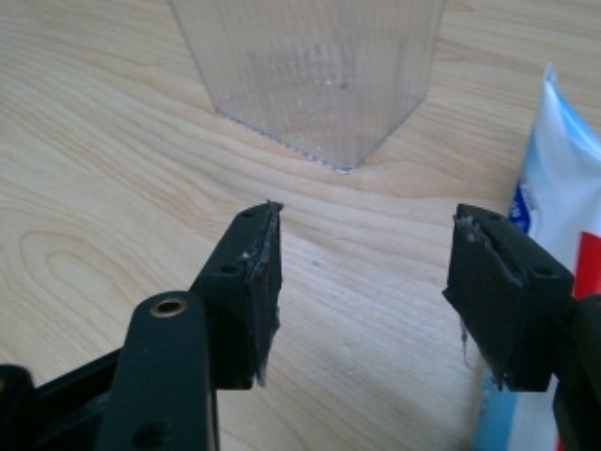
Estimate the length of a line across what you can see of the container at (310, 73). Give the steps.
Physical size ≈ 11.8 cm
Edges: (204, 82), (428, 82)
Apparent size = 428 − 204 = 224 px
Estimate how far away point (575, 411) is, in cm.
6.5
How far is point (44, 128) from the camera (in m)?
0.244
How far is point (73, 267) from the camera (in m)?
0.181
